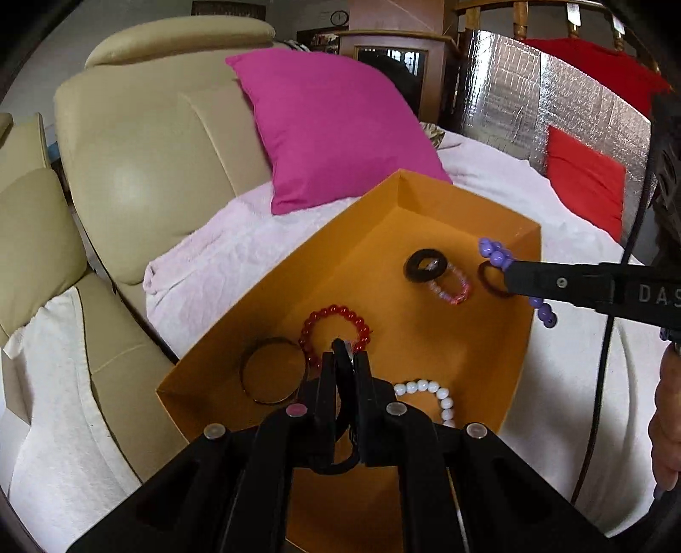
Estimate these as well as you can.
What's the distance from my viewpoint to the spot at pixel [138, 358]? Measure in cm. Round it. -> 21
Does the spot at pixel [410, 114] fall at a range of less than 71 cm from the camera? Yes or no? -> yes
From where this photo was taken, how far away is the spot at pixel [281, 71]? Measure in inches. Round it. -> 12
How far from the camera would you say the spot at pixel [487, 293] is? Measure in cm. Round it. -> 24
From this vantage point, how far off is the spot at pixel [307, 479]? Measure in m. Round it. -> 0.15
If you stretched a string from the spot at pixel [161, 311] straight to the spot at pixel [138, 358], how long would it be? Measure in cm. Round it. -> 8
